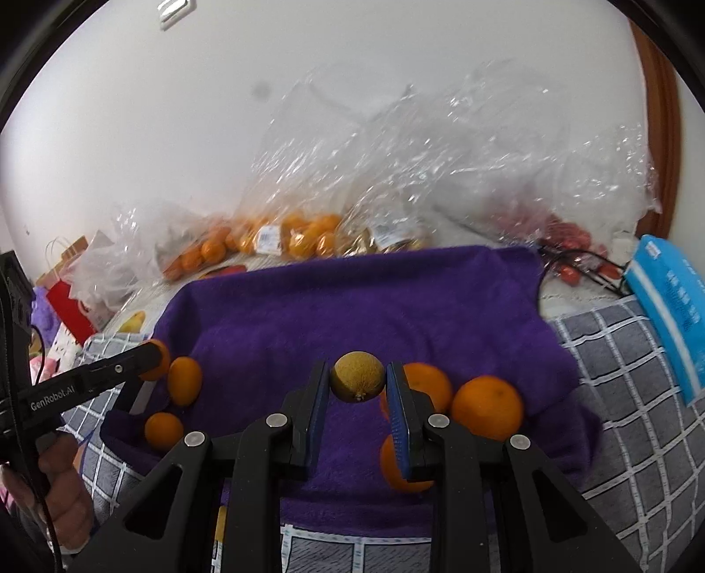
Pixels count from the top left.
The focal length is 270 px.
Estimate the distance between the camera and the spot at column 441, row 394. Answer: 13.4 cm
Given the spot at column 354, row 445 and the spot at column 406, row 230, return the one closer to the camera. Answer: the spot at column 354, row 445
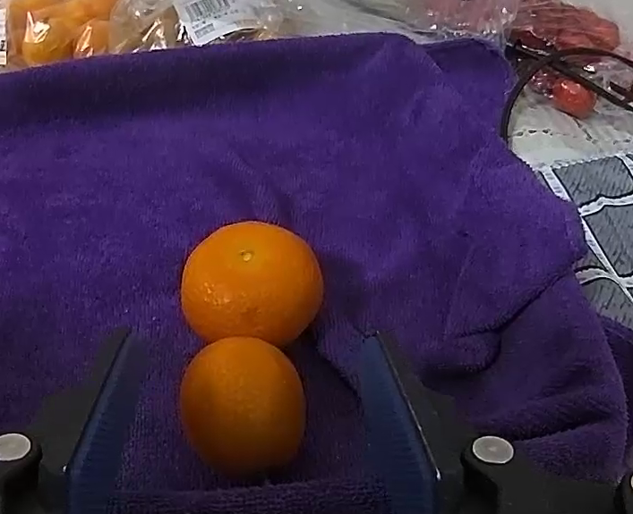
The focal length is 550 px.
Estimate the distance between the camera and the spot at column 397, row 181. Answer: 21.4 cm
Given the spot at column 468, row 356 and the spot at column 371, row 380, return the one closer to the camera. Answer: the spot at column 371, row 380
